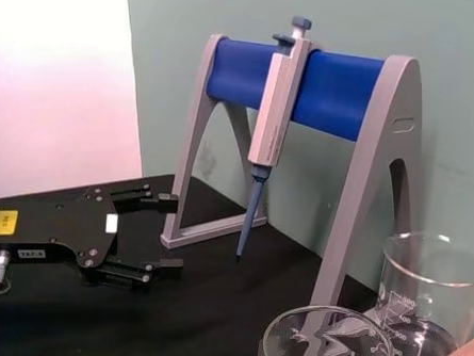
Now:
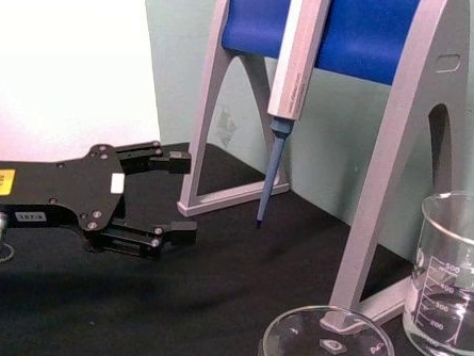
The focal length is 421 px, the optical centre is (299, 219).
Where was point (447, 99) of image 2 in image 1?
[404, 155]
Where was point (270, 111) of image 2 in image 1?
[250, 158]
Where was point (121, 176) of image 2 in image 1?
[115, 217]
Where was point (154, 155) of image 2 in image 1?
[145, 196]
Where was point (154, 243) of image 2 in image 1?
[145, 278]
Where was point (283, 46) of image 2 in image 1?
[263, 101]
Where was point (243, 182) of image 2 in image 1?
[223, 216]
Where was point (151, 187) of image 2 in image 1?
[138, 222]
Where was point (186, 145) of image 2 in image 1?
[171, 178]
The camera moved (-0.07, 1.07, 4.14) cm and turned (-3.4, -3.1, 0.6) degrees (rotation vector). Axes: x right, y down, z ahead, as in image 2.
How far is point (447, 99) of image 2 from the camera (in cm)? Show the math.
Match in image 1: (404, 155)
Lens distortion: small
With the camera's turn undone = (404, 155) rotated by (3.4, 3.1, -0.6) degrees = (429, 127)
Shift in y = 127 - 99 = 28 px
Pixels from centre = 127 - 219 = -92 px
Depth = (focal length * move down - pixels from centre * move ahead) / shift = (421 * 1.07 - (-92) * 4.14) / 28 = (450.47 - (-380.88)) / 28 = 831.35 / 28 = 29.7 cm
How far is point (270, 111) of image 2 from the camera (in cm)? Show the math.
Match in image 1: (250, 158)
Lens distortion: small
With the camera's turn undone = (250, 158) rotated by (3.4, 3.1, -0.6) degrees = (272, 133)
Shift in y = 133 - 111 = 22 px
Pixels from centre = 133 - 219 = -86 px
Depth = (focal length * move down - pixels from centre * move ahead) / shift = (421 * 1.07 - (-86) * 4.14) / 22 = (450.47 - (-356.04)) / 22 = 806.51 / 22 = 36.7 cm
